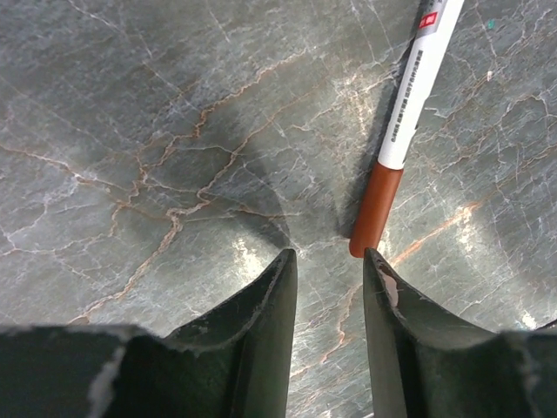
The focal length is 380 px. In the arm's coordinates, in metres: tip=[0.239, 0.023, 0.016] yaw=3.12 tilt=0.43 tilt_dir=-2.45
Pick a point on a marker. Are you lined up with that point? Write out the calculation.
Marker: pixel (439, 19)
Going straight down, the gripper lands at: (320, 240)
Error right in the picture: about 0.037 m
Error up in the picture: about 0.083 m
Picture right, in the arm's axes = (cos(yaw), sin(yaw)) = (cos(3.12), sin(3.12)) = (-1.000, 0.022)
Picture up, in the arm's axes = (-sin(yaw), cos(yaw)) = (-0.022, -1.000)
Move = error right * picture right + error up * picture up = 0.037 * (-1.000, 0.022) + 0.083 * (-0.022, -1.000) = (-0.039, -0.082) m
Target = tip + move = (0.239, 0.023) + (-0.039, -0.082) = (0.200, -0.059) m
Distance to move = sqrt((-0.039)^2 + (-0.082)^2) = 0.091 m
Lined up (within 0.02 m)? 0.091 >= 0.02, so no
